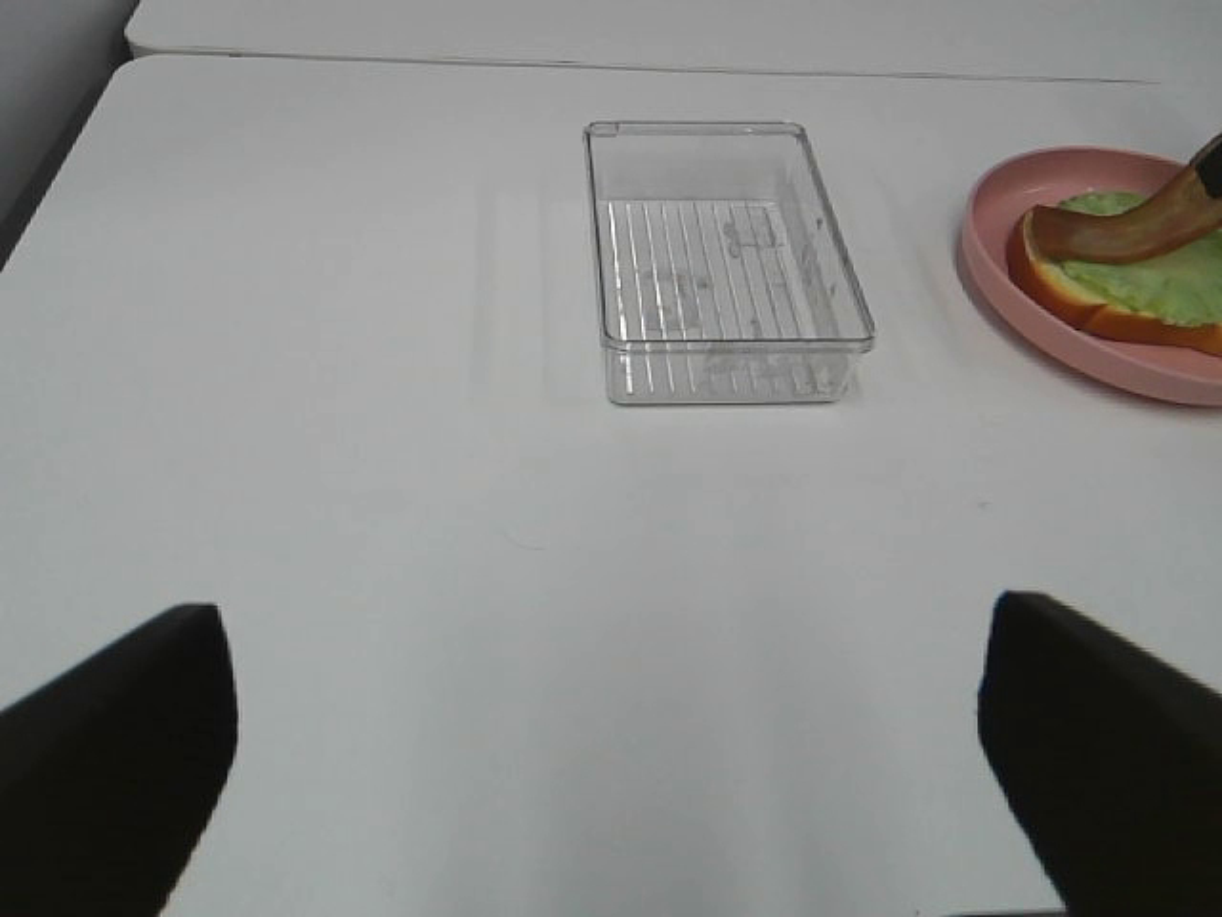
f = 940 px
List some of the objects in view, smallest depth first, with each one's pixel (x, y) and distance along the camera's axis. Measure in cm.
1. bread slice: [1175, 298]; 50.1 cm
2. green lettuce: [1182, 287]; 50.6 cm
3. clear plastic basket: [724, 266]; 55.0 cm
4. pink plate: [1009, 190]; 58.5 cm

